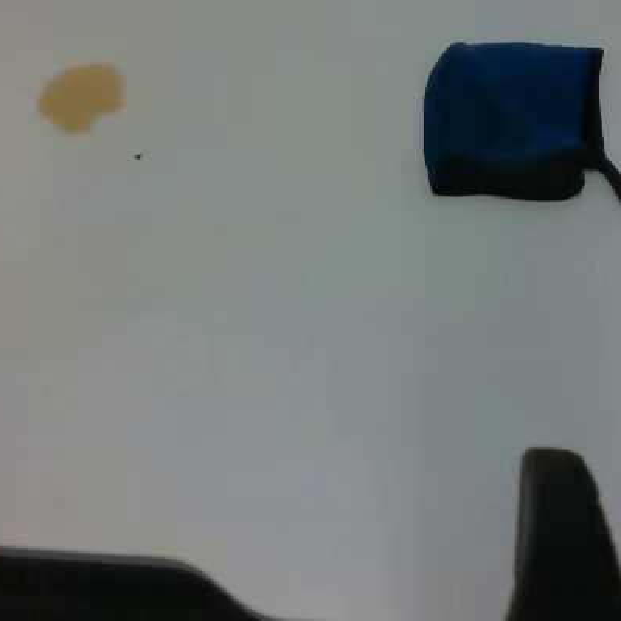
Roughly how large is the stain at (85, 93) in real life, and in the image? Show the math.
True size ≈ 5.6 cm
Opposite edges: (49, 118), (118, 72)
Apparent size = √((118 - 49)² + (118 - 72)²) = 83 px
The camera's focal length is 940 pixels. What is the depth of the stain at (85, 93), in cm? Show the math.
Depth = focal length × true size / apparent size = 940 × 5.6 / 83 = 63.4 cm
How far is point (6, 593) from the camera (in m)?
0.460
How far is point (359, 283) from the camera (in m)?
0.552
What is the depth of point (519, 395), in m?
0.516
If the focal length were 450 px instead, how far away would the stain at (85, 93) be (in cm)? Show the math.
Depth = focal length × true size / apparent size = 450 × 5.6 / 83 = 30.4 cm
